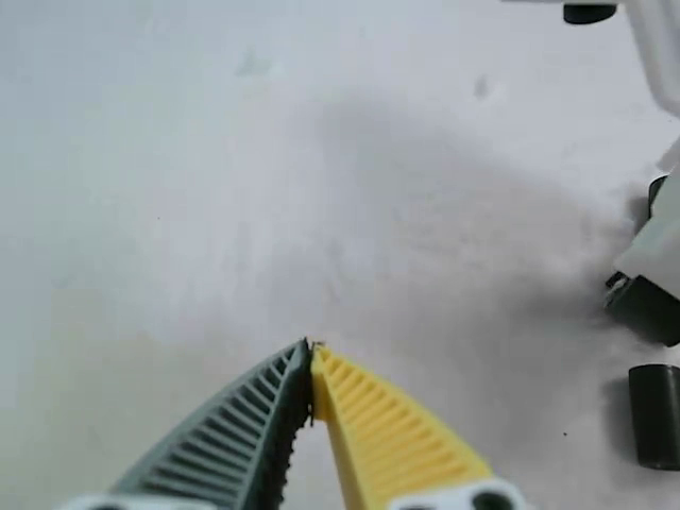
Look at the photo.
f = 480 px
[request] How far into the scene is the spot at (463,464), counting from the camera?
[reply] 8.8 cm
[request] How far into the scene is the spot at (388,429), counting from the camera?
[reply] 9.9 cm
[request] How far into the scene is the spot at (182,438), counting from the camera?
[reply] 9.2 cm
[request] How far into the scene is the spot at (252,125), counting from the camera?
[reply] 29.8 cm
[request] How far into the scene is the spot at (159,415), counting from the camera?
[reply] 22.0 cm
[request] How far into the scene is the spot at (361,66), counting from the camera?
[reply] 31.9 cm
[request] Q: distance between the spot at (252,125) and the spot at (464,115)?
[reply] 13.0 cm
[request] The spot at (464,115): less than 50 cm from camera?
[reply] Yes
